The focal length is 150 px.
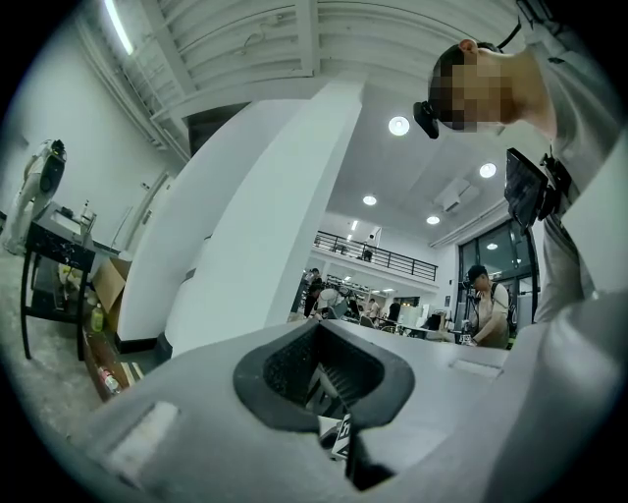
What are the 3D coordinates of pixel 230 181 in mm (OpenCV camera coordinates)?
(-618, -478, 927)

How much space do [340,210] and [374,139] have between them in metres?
3.813

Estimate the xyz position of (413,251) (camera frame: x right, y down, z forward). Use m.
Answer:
(4.552, 0.197, 6.213)

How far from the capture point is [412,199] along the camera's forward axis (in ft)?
17.059

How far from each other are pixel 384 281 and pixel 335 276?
7.082ft

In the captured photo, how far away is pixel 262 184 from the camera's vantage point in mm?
360

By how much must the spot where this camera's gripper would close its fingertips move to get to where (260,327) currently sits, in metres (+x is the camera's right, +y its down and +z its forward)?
(-0.113, 0.098, 0.142)

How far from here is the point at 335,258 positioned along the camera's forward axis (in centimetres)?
632.9

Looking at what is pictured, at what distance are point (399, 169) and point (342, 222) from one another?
3.415m

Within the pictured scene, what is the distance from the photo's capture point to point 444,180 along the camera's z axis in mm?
3867

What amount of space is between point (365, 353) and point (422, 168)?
19.443ft

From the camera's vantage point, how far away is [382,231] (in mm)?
6683

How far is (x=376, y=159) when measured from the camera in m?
4.501

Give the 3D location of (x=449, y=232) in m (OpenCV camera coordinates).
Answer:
(6.147, -0.711, 5.448)

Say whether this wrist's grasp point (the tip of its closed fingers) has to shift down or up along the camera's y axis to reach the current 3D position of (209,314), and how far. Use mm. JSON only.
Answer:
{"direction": "down", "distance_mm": 91}

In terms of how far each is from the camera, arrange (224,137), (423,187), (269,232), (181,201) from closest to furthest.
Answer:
(269,232), (181,201), (224,137), (423,187)

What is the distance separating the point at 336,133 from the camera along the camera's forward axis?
0.419m

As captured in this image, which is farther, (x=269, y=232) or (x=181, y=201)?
(x=181, y=201)

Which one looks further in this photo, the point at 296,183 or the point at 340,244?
the point at 340,244

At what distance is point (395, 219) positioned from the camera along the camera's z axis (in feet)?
21.063

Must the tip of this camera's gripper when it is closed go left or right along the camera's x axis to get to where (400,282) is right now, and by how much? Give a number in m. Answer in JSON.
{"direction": "right", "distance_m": 3.597}

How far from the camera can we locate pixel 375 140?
12.938 feet

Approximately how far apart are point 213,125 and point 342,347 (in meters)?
2.477

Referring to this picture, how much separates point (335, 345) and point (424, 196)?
21.722ft

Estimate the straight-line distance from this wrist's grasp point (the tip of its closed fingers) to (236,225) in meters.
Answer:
0.310

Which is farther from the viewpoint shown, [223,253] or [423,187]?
[423,187]

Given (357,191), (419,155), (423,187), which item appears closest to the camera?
(419,155)
